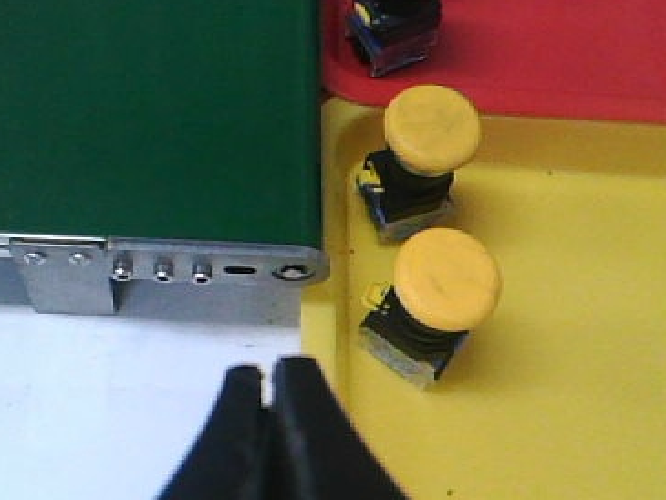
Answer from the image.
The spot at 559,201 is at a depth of 42.0 centimeters.
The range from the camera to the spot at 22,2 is 34.6 centimeters.
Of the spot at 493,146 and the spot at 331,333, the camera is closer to the spot at 331,333.
